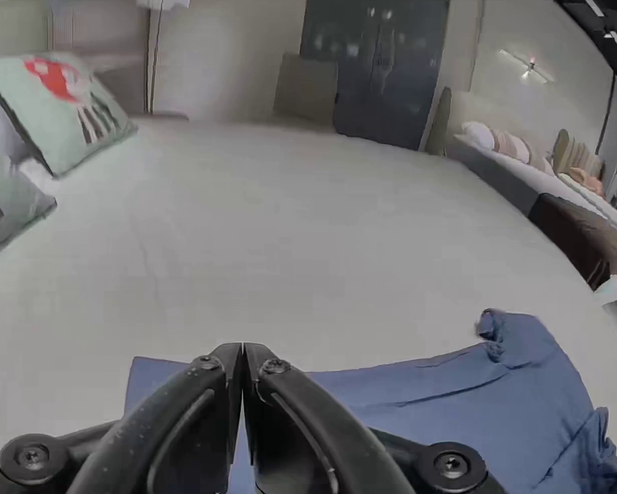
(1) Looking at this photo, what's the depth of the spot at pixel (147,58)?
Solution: 183.7 cm.
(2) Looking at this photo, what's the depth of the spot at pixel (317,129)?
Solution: 159.2 cm.
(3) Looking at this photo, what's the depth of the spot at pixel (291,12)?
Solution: 192.6 cm.
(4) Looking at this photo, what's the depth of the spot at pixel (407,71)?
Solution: 241.6 cm.
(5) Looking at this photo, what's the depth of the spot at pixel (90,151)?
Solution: 55.4 cm.
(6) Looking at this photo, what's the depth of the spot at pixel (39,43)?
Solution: 57.2 cm.
